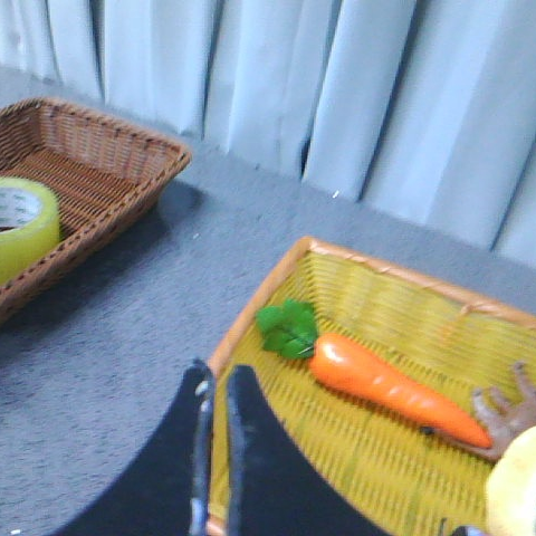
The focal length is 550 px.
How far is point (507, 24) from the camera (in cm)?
50.8
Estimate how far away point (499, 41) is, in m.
0.519
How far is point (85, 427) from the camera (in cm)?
40.4
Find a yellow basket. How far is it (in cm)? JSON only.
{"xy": [455, 340], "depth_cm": 46.0}
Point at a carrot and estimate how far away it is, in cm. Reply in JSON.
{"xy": [343, 365], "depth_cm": 42.0}
